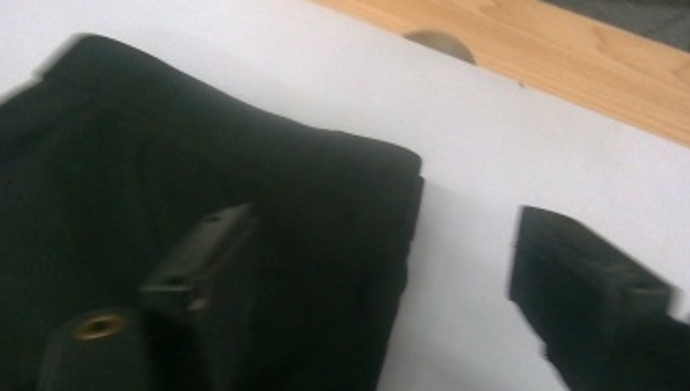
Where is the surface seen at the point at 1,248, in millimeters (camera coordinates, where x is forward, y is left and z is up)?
(161, 127, -20)

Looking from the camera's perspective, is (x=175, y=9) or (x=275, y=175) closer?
(x=275, y=175)

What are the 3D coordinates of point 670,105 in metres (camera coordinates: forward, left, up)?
(0.261, -0.188, 0.052)

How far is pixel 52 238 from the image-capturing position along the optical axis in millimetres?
164

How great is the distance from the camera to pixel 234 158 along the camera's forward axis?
167 mm

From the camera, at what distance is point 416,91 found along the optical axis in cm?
22.2

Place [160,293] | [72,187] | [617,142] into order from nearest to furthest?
[160,293]
[72,187]
[617,142]

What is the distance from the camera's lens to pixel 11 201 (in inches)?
6.67

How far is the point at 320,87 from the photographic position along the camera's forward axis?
218 mm

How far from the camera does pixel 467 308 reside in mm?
167

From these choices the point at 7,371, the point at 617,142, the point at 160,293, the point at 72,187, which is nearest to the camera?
the point at 160,293

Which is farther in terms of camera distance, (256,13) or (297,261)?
(256,13)

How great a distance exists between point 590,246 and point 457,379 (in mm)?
93

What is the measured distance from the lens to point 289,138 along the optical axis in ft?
0.557

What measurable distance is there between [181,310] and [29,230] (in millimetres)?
137

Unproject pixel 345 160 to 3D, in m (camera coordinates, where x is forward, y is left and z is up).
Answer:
(0.167, 0.000, 0.013)

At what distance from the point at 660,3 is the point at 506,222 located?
149.5cm

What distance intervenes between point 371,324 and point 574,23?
245 millimetres

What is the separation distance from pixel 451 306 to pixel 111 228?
0.132 m

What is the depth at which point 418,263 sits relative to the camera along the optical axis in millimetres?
175

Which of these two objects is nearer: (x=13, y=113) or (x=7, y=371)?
(x=7, y=371)

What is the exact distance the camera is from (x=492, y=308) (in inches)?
6.61

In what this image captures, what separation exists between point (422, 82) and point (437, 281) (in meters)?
0.104
